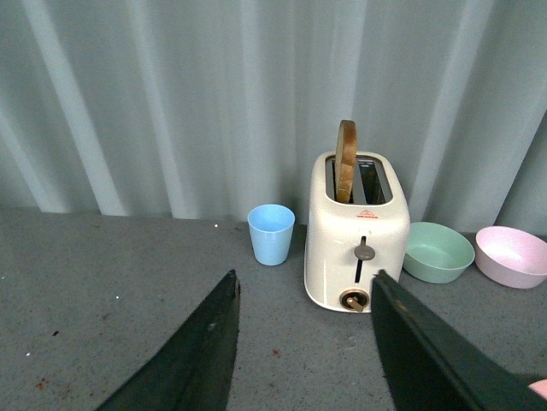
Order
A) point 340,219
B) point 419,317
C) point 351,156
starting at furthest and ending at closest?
point 351,156 → point 340,219 → point 419,317

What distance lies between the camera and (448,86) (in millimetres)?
504

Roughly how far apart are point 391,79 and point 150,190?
507mm

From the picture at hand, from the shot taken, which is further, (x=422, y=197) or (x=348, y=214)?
(x=422, y=197)

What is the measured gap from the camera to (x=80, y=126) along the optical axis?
0.60 meters

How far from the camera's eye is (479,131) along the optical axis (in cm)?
55.4

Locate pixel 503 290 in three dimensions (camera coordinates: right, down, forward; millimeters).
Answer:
(367, 127, 538)

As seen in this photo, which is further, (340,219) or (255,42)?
(255,42)

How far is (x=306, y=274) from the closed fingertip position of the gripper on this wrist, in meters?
0.41

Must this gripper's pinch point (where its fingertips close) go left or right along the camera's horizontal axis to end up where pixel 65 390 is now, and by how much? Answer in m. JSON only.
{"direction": "left", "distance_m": 0.259}

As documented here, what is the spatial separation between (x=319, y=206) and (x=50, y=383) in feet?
1.31

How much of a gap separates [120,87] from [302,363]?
532 millimetres

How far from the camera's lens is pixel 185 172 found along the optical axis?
2.140 ft

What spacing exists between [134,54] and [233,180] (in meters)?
0.27

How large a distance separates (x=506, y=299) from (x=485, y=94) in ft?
1.05

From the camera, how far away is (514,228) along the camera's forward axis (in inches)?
25.41

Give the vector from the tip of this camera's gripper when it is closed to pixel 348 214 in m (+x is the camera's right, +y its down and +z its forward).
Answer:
(0.085, -0.016, 0.327)

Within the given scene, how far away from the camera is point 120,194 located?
69.1cm

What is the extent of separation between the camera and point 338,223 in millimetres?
423

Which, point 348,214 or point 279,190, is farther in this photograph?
point 279,190

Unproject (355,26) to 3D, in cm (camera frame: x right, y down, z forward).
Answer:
(11.7, -26.1, 48.0)

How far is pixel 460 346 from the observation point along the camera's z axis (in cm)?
6.8

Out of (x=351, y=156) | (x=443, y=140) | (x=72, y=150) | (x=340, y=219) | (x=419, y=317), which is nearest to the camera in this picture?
(x=419, y=317)

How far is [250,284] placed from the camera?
55.4cm

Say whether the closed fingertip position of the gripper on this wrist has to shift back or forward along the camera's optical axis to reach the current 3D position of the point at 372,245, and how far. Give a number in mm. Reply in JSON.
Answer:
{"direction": "forward", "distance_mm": 315}

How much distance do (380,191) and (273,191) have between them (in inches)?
9.06

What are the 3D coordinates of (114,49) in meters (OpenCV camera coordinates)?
(-0.258, -0.262, 0.551)
